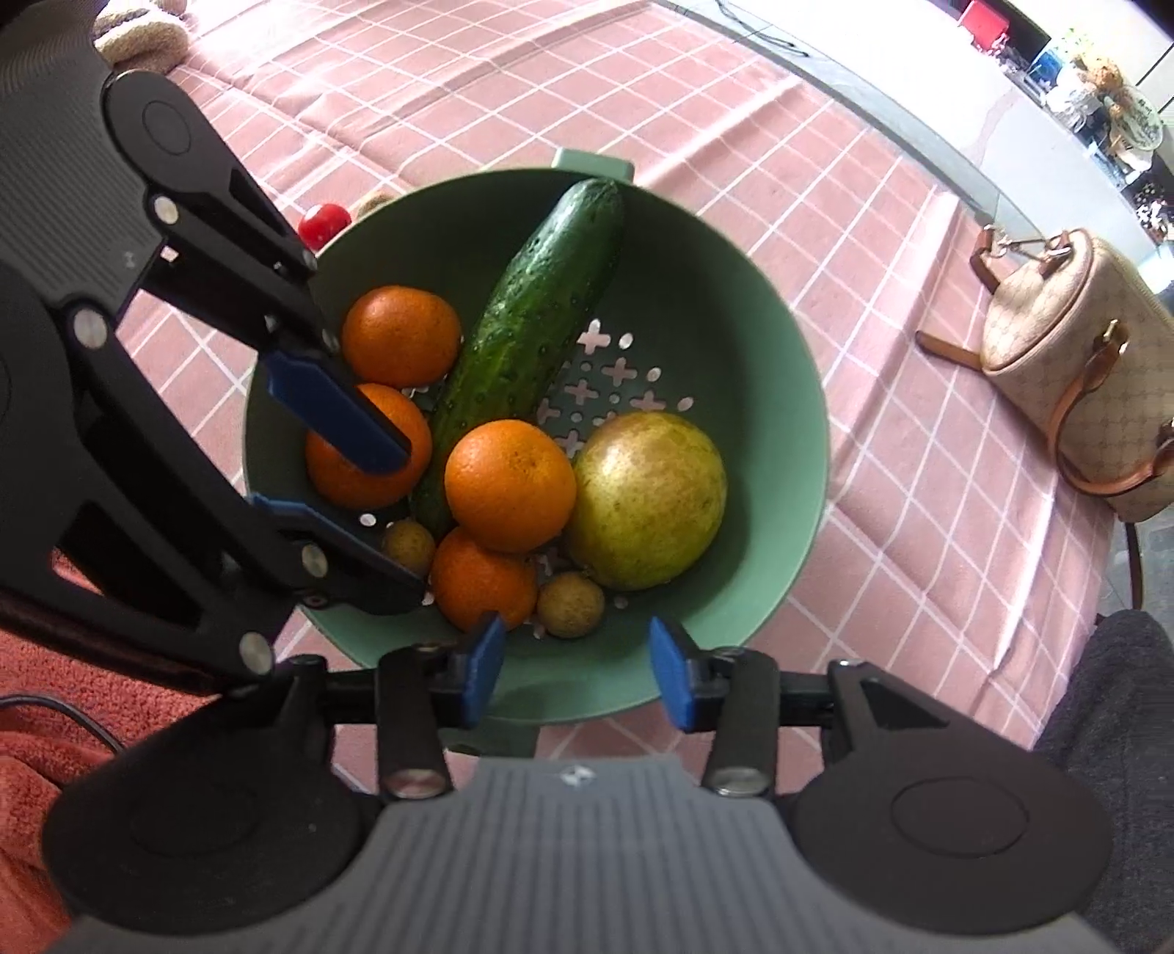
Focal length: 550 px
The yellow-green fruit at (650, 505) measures two inches across.
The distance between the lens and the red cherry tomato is nine inches.
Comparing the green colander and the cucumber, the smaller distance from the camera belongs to the cucumber.
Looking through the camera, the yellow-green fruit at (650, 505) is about seven inches away.
